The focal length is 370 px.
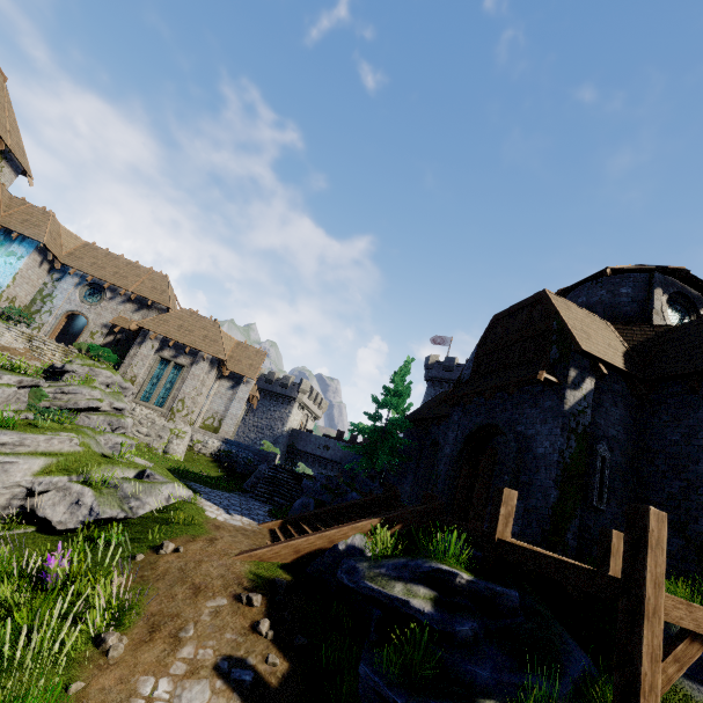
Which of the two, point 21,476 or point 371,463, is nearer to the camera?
point 21,476

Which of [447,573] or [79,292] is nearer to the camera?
[447,573]

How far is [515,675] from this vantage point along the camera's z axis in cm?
544

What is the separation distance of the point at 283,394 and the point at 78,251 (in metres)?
29.2

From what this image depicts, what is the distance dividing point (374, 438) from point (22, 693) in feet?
68.2

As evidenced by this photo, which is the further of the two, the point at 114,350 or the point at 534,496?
the point at 114,350

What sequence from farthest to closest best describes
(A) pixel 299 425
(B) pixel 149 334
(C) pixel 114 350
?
(A) pixel 299 425 > (C) pixel 114 350 > (B) pixel 149 334

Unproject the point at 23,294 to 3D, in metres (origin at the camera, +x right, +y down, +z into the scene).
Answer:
(-24.59, -4.21, 27.74)

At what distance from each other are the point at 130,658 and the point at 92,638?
0.77m

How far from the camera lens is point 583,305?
16.6 meters

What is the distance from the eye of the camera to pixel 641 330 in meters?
13.9

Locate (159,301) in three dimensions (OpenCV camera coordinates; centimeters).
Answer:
(-1611, -412, 3102)

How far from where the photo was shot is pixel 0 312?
26234 millimetres

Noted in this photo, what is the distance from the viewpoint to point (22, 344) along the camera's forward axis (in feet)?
77.2

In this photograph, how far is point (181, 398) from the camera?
88.9 ft

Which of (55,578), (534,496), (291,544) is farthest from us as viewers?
(534,496)

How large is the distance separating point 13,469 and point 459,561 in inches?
434

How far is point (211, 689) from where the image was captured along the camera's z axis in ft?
18.7

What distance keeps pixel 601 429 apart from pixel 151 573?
12600mm

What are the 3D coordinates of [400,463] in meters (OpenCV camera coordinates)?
(3.52, 8.20, 26.80)

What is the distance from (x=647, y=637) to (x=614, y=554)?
14.4 ft

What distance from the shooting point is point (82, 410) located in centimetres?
1932

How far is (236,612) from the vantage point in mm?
7225
